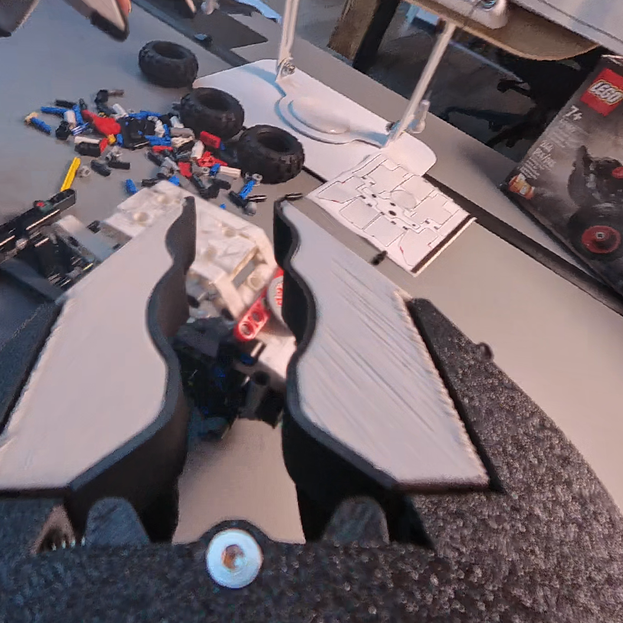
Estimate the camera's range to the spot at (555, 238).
Approx. 486 mm
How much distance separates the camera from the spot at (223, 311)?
Approx. 173 mm
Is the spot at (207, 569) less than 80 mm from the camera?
Yes
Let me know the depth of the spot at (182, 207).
Approx. 120 mm
